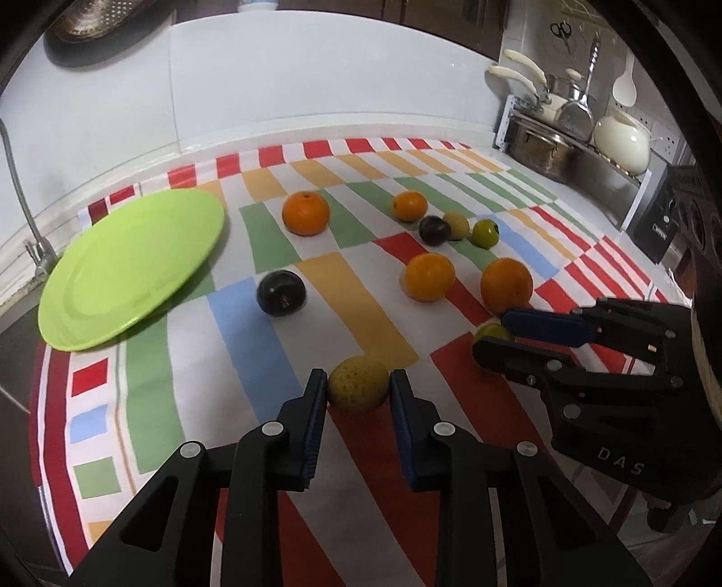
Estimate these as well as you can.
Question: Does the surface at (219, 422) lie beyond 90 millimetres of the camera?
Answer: yes

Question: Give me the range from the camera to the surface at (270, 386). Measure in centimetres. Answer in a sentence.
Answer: In this image, the depth of the surface at (270, 386) is roughly 13.9 centimetres.

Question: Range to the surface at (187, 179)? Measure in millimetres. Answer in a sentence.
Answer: In this image, the depth of the surface at (187, 179) is roughly 298 millimetres.

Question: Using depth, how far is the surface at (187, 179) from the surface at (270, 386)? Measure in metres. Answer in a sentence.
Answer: From the surface at (187, 179) to the surface at (270, 386) it is 0.327 metres.

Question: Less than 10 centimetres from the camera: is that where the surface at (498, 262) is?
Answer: no

